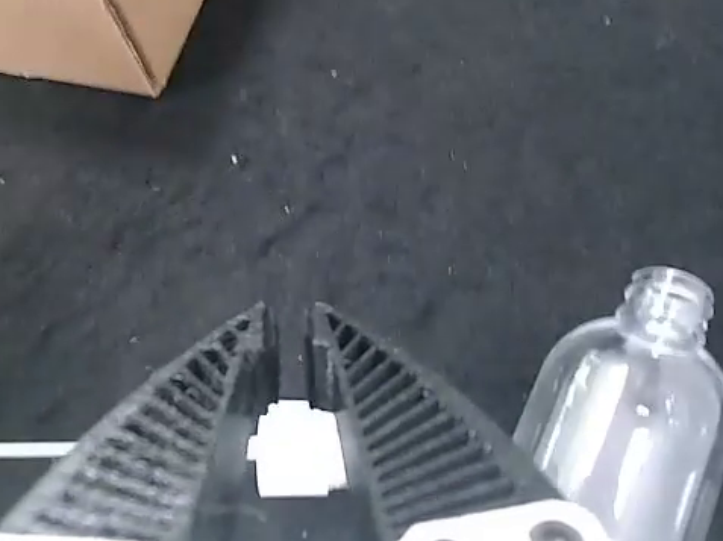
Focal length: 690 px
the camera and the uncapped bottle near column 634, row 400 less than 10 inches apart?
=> Yes
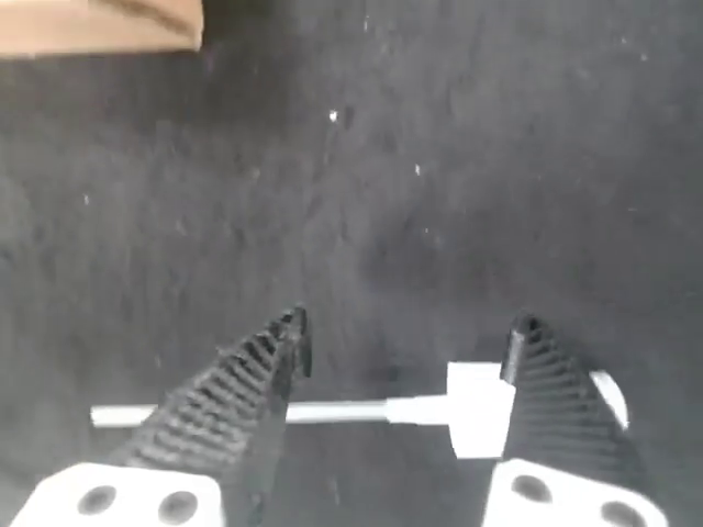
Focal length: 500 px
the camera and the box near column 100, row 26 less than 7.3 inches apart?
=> Yes
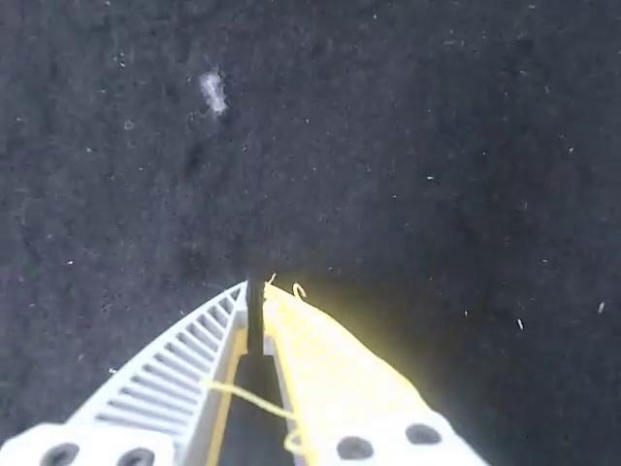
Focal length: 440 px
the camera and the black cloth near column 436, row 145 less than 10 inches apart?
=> Yes
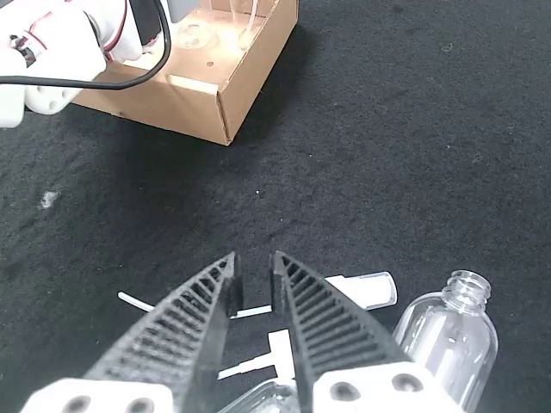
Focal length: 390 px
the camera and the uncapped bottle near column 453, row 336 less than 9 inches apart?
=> Yes
